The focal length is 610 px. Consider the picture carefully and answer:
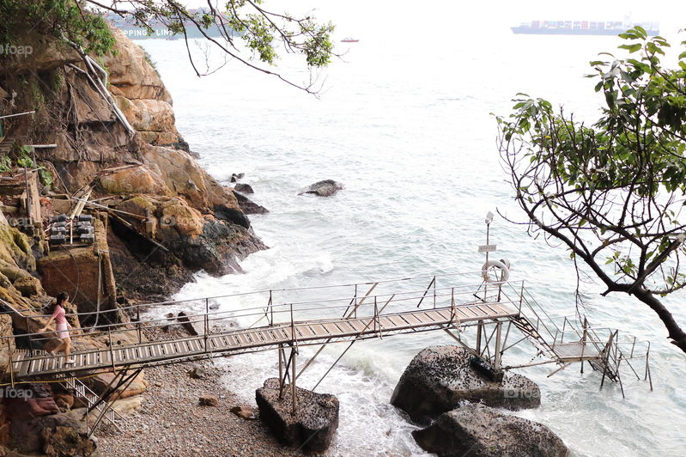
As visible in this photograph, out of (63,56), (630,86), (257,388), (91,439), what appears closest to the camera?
(630,86)

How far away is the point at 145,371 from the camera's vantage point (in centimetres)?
1674

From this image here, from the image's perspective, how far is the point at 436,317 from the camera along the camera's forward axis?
15.8 m

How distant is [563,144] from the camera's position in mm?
7550

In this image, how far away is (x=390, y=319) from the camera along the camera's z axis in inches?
612

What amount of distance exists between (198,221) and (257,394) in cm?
1122

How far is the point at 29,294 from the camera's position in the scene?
14762 mm

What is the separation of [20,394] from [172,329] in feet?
22.6

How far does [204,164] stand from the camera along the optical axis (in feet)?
151

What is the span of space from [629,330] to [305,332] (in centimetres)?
1464

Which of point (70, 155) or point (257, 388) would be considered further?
point (70, 155)

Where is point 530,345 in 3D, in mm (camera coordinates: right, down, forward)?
(6707, 4203, 21801)

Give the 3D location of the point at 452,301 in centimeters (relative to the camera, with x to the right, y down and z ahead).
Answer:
(285, 188, 1578)

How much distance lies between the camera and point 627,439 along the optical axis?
1667 centimetres

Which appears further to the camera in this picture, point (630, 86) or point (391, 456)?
point (391, 456)

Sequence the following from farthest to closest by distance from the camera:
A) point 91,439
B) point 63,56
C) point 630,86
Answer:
1. point 63,56
2. point 91,439
3. point 630,86

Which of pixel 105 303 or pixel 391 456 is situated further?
pixel 105 303

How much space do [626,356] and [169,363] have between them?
1550 centimetres

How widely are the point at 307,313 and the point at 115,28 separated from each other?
16290mm

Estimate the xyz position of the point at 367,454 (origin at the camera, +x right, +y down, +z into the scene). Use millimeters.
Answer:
(574, 5400, 14432)

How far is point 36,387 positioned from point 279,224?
21347 millimetres

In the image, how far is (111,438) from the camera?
1342 centimetres

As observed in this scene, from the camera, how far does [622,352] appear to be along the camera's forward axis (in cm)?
2051
